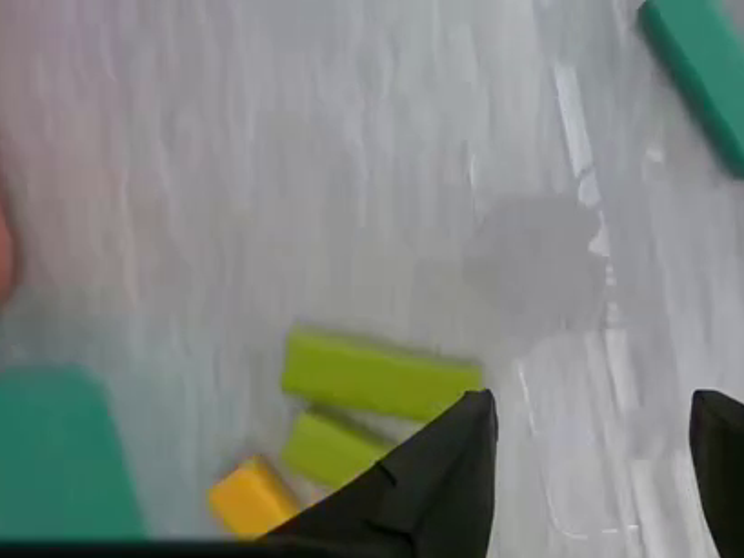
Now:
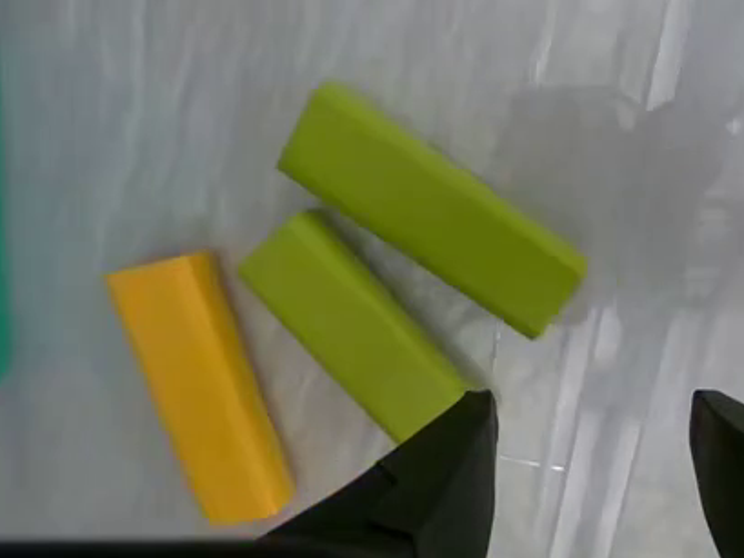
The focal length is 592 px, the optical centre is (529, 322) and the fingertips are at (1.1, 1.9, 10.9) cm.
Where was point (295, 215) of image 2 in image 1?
[301, 413]
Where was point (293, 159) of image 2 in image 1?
[289, 382]
